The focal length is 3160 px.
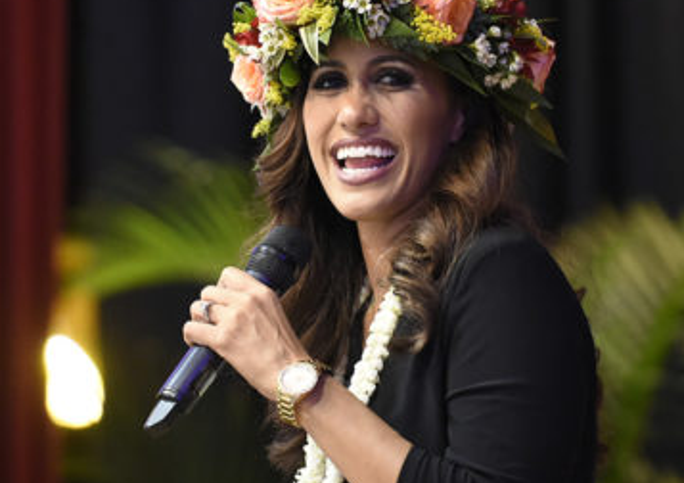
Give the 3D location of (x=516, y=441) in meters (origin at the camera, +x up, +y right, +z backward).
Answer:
(-0.17, 0.15, -2.76)

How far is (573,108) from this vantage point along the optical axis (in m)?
7.85

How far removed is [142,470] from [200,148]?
3.05ft

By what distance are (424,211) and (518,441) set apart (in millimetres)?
522

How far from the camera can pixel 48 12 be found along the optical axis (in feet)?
27.7

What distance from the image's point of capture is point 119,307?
8.37 meters

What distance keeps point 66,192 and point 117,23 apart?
1.60ft

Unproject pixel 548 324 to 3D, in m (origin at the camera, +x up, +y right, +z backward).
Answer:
(-0.08, 0.19, -2.86)

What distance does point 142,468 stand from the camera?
7772 millimetres

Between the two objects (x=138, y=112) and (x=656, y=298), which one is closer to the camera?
(x=656, y=298)

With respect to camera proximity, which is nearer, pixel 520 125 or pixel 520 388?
pixel 520 388

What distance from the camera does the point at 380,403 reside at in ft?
10.2

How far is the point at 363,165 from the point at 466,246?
218 mm

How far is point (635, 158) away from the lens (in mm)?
7849

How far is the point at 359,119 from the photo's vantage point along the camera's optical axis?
10.5 ft

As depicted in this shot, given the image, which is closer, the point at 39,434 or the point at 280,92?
the point at 280,92

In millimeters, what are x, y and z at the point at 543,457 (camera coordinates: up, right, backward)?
(-188, 175, -2766)

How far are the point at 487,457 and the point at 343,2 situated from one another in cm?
66

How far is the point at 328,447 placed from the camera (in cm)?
283

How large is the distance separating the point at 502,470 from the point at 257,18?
85cm

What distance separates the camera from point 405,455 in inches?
109

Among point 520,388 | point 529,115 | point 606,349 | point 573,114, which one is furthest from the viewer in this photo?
point 573,114

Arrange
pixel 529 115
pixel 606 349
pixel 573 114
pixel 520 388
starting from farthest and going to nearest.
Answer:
pixel 573 114 → pixel 606 349 → pixel 529 115 → pixel 520 388
